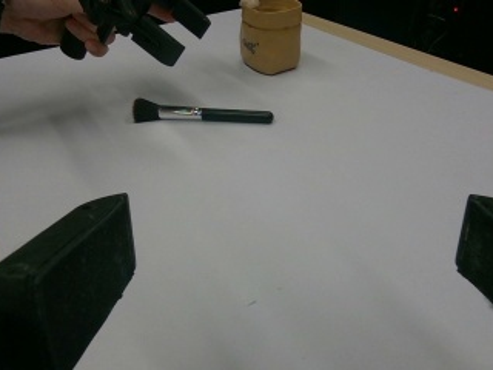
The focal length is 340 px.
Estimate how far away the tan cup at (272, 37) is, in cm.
42.2
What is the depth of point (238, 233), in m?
0.238
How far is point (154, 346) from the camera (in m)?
0.180
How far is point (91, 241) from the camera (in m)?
0.070
